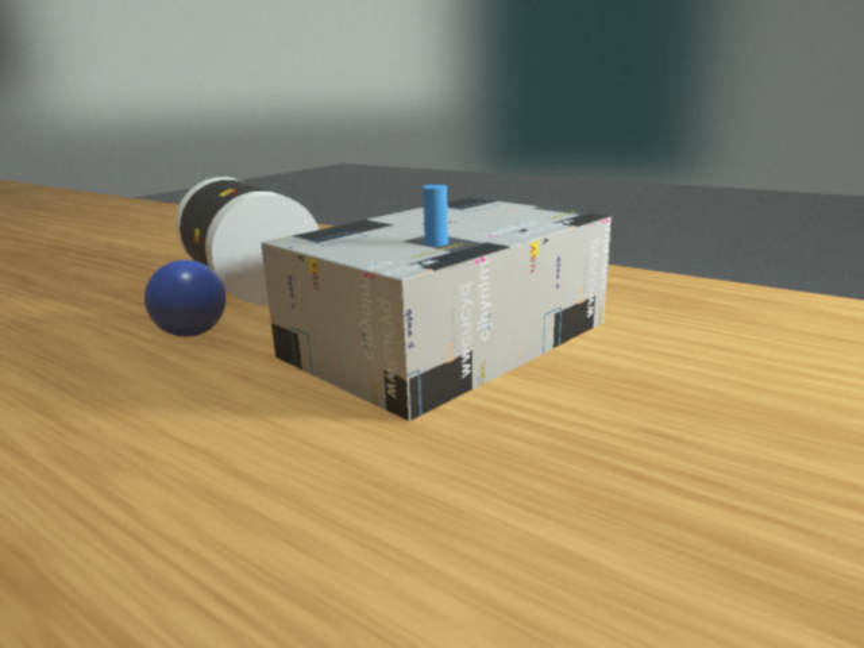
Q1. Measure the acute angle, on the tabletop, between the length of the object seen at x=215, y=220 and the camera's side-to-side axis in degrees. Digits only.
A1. 58

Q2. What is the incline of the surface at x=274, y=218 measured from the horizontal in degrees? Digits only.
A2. 90

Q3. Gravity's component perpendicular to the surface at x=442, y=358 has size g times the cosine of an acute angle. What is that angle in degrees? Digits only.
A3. 90

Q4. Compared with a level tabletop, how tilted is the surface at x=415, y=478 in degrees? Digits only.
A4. 0

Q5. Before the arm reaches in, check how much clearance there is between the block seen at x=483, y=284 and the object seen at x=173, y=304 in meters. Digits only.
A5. 0.046

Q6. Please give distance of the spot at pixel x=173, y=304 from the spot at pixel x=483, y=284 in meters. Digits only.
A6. 0.169

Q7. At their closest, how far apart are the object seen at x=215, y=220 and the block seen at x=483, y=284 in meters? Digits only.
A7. 0.066

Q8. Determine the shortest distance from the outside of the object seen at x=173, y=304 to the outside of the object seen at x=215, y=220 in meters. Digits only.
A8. 0.011

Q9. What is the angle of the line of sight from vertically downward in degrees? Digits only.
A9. 69

